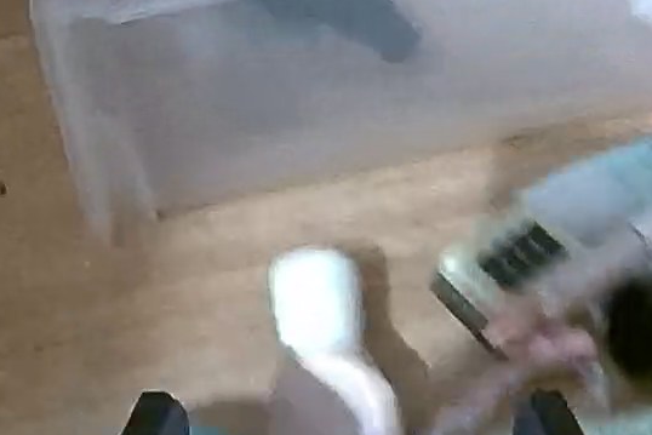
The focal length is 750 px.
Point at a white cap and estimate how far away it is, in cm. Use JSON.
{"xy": [316, 282], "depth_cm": 17.2}
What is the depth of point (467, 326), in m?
0.18
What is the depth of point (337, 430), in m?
0.15
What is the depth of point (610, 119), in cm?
24.2
